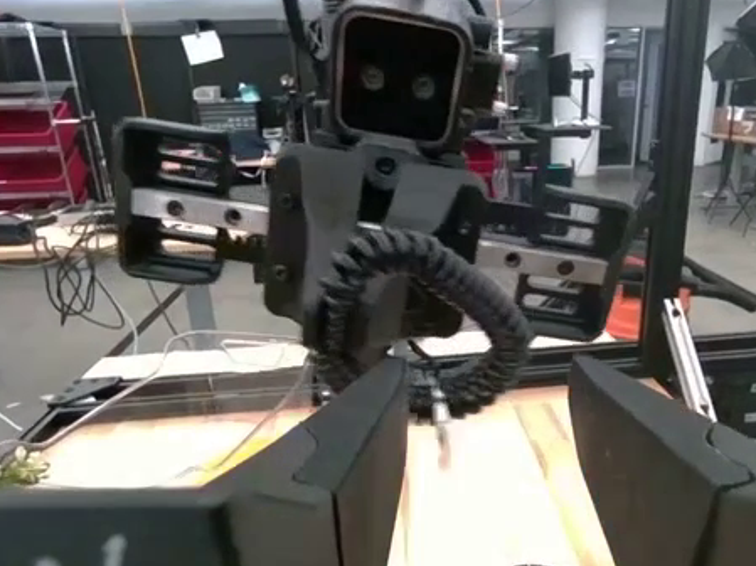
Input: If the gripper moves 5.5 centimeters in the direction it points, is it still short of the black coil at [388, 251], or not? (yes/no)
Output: no
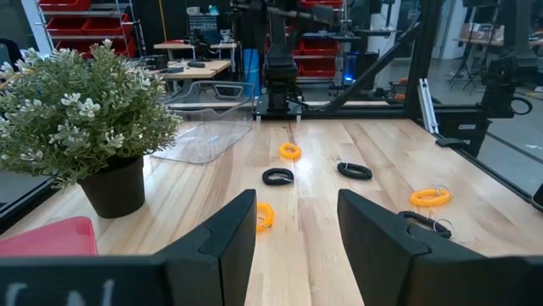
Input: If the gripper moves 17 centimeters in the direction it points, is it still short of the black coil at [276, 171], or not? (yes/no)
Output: yes
